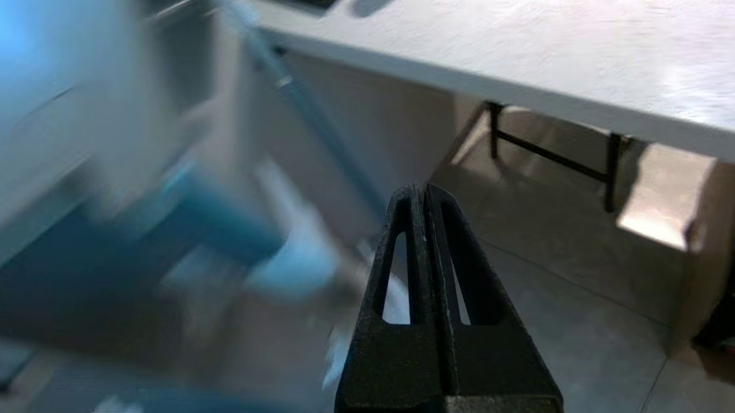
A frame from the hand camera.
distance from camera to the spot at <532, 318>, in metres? Looks like 1.064 m.
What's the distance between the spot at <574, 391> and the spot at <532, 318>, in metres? They're about 0.192 m apart.
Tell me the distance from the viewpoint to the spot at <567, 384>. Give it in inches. It's 38.3 in away.
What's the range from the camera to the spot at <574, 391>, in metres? Its depth is about 0.965 m.
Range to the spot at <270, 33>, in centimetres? It's about 63.5 cm away.
